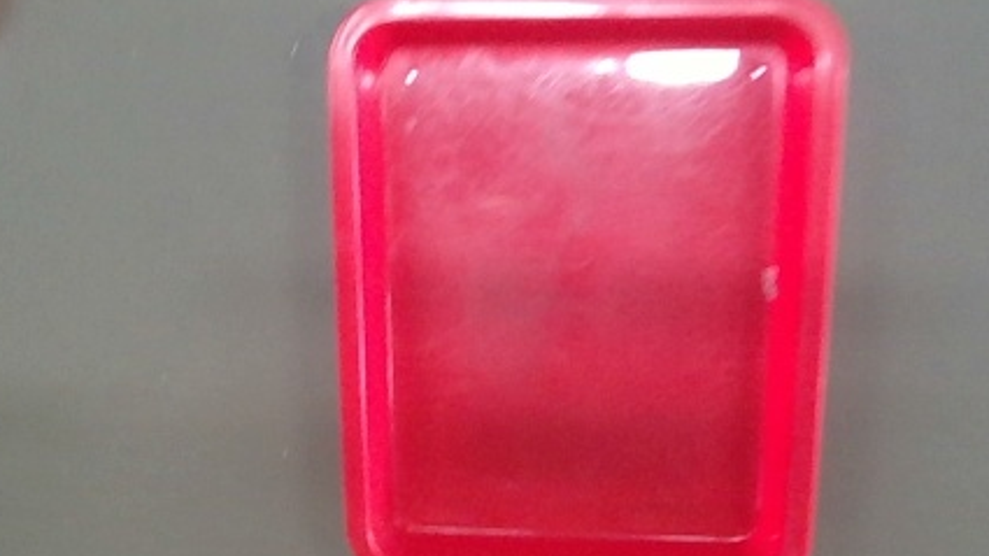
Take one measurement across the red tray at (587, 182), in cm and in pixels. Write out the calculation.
Actual size ≈ 26.7 cm
Edges: (340, 294), (829, 294)
Size in pixels = 829 − 340 = 489 px
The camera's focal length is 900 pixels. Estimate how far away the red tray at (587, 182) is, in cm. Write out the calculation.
Depth = focal length × actual size ÷ size in pixels = 900 × 26.7 ÷ 489 = 49.1 cm
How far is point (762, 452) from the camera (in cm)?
52.4
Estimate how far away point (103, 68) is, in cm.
51.7
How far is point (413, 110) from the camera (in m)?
0.504
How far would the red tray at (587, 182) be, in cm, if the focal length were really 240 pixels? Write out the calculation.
Depth = focal length × actual size ÷ size in pixels = 240 × 26.7 ÷ 489 = 13.1 cm
